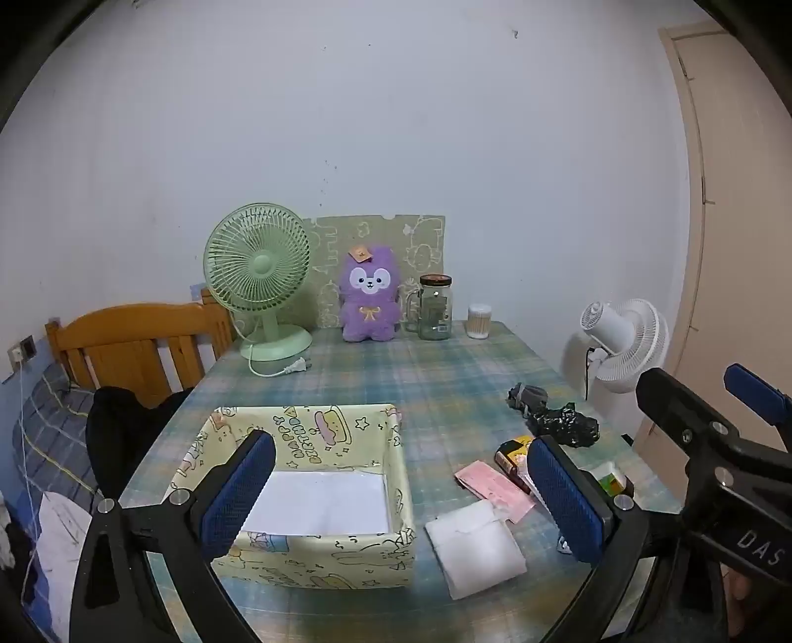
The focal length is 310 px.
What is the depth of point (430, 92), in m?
0.558
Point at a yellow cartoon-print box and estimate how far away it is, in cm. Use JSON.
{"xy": [315, 438], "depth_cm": 30.0}
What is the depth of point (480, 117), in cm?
59.6
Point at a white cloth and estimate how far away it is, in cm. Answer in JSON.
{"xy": [476, 550], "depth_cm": 21.6}
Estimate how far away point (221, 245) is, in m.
0.453
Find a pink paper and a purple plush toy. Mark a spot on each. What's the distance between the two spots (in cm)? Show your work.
Pink paper: at (490, 485), depth ~ 30.1 cm
Purple plush toy: at (370, 309), depth ~ 66.4 cm
Difference across the image ~ 28.7 cm
Depth difference = 66.4 - 30.1 = 36.3 cm
Distance = sqrt(difference across the image**2 + depth difference**2) = sqrt(28.7**2 + 36.3**2) = 46.3 cm
